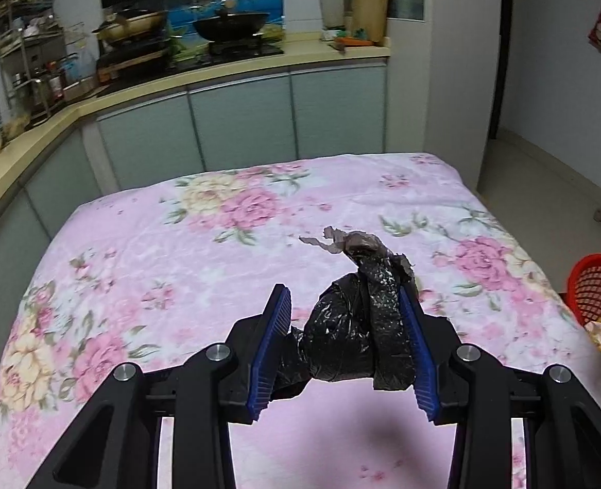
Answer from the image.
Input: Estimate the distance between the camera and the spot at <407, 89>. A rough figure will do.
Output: 98 cm
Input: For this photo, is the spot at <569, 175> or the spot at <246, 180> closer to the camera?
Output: the spot at <246, 180>
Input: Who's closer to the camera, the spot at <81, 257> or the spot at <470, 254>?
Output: the spot at <470, 254>
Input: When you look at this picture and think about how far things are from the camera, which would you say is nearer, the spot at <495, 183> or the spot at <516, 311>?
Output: the spot at <516, 311>
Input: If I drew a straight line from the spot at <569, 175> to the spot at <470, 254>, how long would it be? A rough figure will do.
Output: 206 cm
